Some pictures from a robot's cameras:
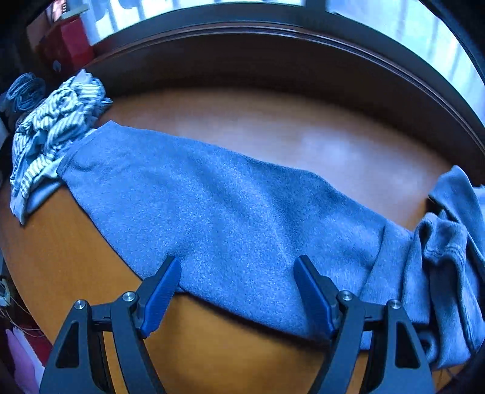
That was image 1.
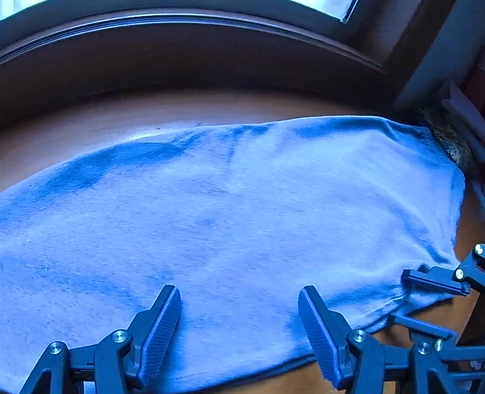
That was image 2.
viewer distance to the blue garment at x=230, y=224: 15.3 cm
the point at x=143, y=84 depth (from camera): 23.5 cm
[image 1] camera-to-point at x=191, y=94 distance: 22.5 cm
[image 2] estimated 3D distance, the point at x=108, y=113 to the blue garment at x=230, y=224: 17.6 cm
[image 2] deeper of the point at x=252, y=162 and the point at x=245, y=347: The point at x=252, y=162
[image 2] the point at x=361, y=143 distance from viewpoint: 25.9 cm
